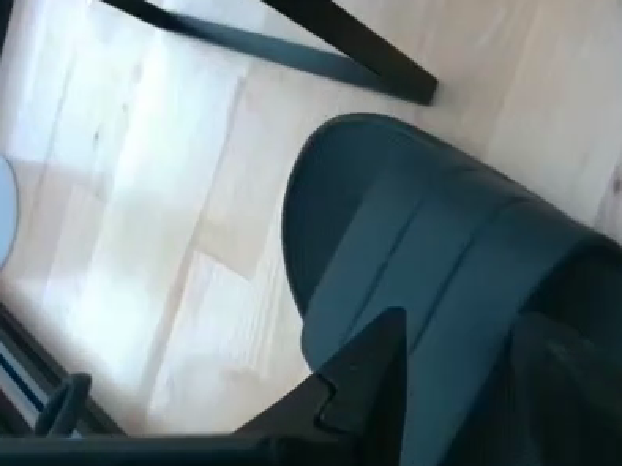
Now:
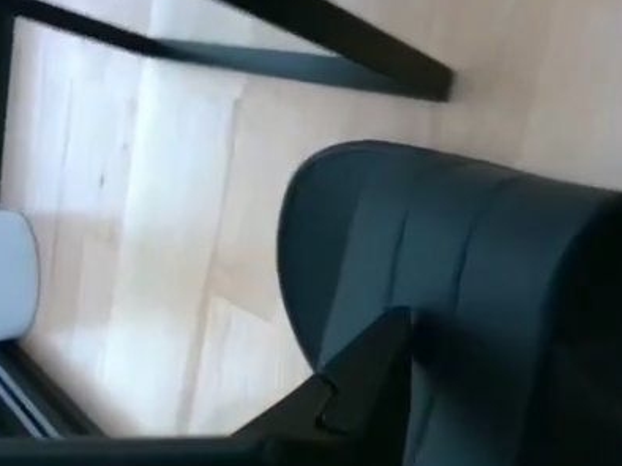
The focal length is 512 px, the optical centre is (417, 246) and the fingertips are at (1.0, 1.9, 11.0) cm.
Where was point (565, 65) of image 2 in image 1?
[529, 87]
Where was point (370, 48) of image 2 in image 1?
[368, 49]
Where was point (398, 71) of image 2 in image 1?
[391, 74]
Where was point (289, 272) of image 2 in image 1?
[292, 227]
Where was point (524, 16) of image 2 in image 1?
[502, 43]
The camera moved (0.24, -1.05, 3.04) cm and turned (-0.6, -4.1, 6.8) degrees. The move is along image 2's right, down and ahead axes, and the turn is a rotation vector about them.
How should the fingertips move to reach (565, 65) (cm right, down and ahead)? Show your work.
In image 1: (529, 87)
Lens distortion: small, but there's too little parallax to triangulate reliably
Depth ≈ 14.9 cm
Right of the camera = (x - centre x) * depth / focal length = (565 - 417) * 14.9 / 512 = 4.3 cm
Down from the camera = (y - centre y) * depth / focal length = (65 - 246) * 14.9 / 512 = -5.3 cm
Offset = (right, down, depth) - fingertips = (4.3, -5.3, 14.9) - (1.0, 1.9, 11.0) = (3.3, -7.2, 3.9) cm
Would the fingertips close on that exact spot? no
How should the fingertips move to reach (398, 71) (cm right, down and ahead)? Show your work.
In image 1: (391, 74)
Lens distortion: small, but there's too little parallax to triangulate reliably
Depth ≈ 15.0 cm
Right of the camera = (x - centre x) * depth / focal length = (398 - 417) * 15.0 / 512 = -0.6 cm
Down from the camera = (y - centre y) * depth / focal length = (71 - 246) * 15.0 / 512 = -5.1 cm
Offset = (right, down, depth) - fingertips = (-0.6, -5.1, 15.0) - (1.0, 1.9, 11.0) = (-1.6, -7.0, 4.0) cm
Would the fingertips close on that exact spot? no
